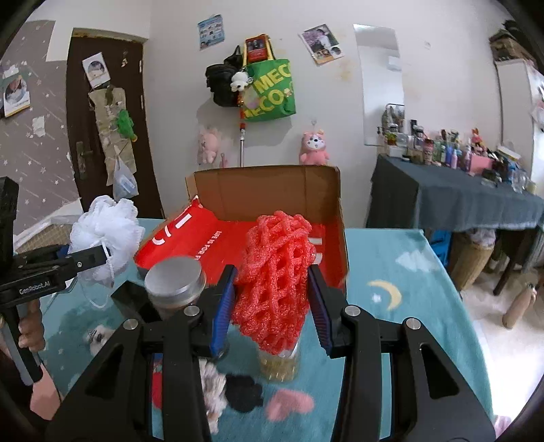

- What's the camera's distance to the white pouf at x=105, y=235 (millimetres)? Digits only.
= 158
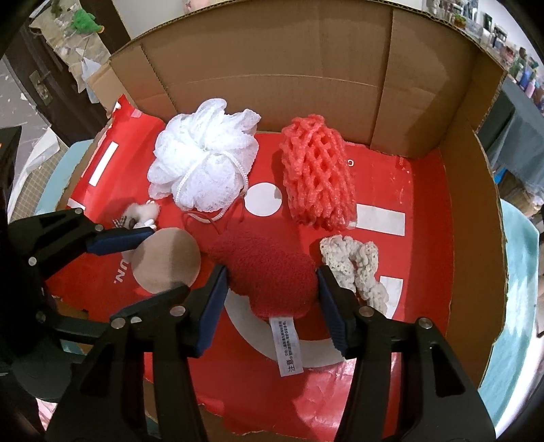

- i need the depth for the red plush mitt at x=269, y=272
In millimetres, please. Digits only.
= 114
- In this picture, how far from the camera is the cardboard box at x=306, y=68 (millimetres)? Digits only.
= 127
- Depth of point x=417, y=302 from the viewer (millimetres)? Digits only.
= 115
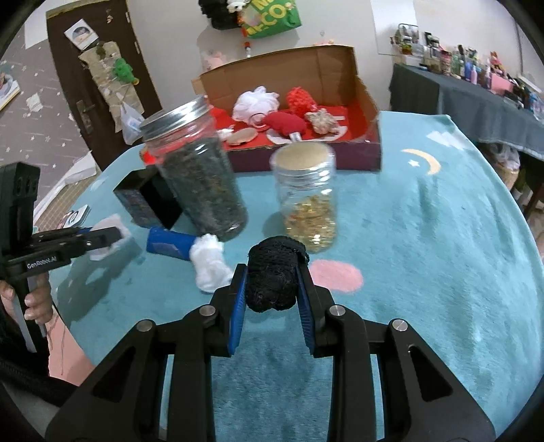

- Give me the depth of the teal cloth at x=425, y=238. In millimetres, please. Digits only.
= 143
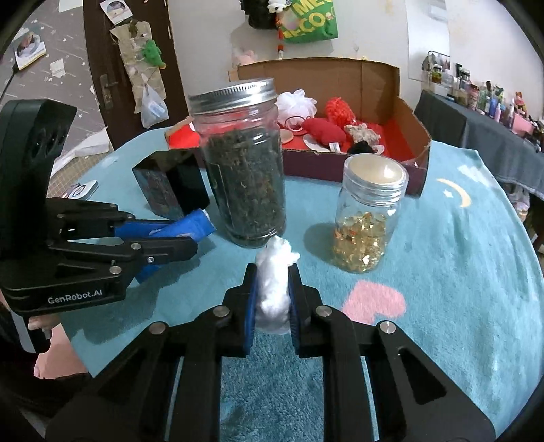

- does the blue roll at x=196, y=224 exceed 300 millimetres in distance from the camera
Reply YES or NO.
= NO
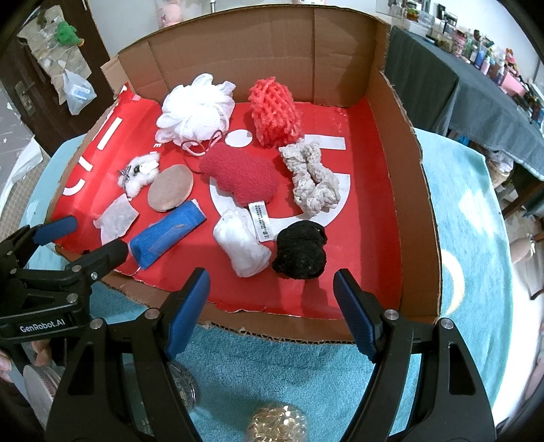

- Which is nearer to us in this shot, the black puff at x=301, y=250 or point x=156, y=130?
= black puff at x=301, y=250
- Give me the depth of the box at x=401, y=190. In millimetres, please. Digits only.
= 130
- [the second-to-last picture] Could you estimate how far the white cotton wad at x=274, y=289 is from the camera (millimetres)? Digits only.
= 96
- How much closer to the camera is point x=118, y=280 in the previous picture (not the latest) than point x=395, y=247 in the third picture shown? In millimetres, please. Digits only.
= 65
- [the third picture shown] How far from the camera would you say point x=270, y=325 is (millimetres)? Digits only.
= 130
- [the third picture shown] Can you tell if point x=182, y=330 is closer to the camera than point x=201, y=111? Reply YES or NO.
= YES
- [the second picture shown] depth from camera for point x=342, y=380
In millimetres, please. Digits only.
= 104
